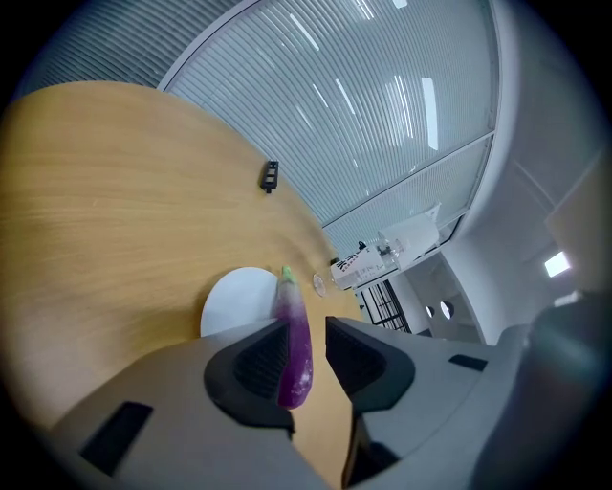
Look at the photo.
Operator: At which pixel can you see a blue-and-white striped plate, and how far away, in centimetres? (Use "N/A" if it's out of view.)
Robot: N/A
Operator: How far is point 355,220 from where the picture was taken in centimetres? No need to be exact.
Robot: By my estimate, point 355,220 is 99 cm from the camera.
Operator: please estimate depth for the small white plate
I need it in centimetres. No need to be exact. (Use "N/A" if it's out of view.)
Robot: The small white plate is at a depth of 14 cm.
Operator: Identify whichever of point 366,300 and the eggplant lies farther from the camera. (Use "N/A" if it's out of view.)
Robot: Between point 366,300 and the eggplant, the greater distance from the camera belongs to point 366,300.
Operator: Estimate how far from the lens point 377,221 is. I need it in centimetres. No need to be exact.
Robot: The range from the camera to point 377,221 is 106 cm.
